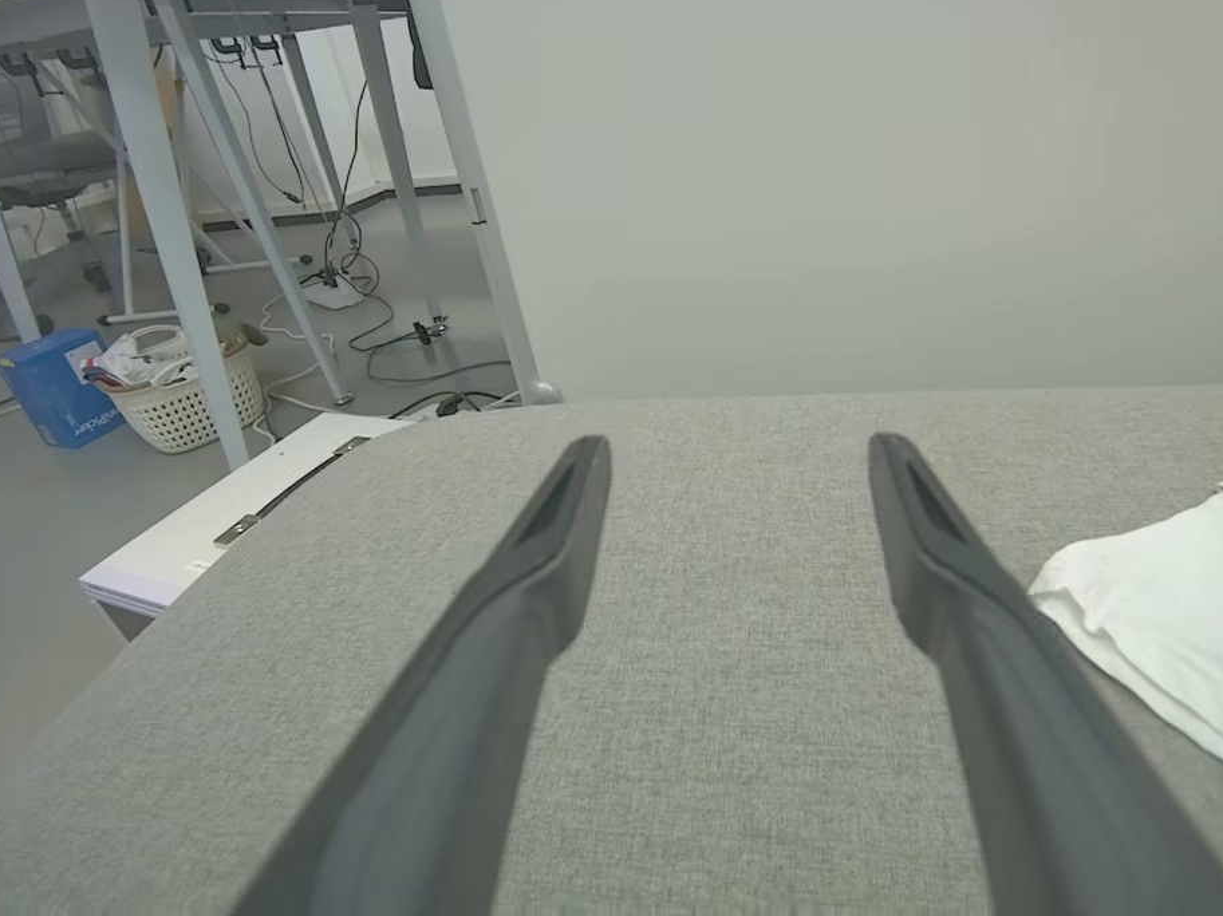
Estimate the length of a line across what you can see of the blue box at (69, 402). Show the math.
Actual span ≈ 20.4 cm
Edges: (43, 338), (86, 442)
Apparent span = √((86 − 43)² + (442 − 338)²) = 113 px
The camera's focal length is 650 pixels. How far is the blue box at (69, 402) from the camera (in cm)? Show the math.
Distance from the camera = focal length × actual span ÷ apparent span = 650 × 20.4 ÷ 113 = 117.3 cm
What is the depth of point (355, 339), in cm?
154.6
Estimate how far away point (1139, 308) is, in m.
0.555
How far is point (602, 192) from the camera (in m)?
0.589
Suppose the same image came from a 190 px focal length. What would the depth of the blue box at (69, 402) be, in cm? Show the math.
Distance from the camera = focal length × actual span ÷ apparent span = 190 × 20.4 ÷ 113 = 34.3 cm
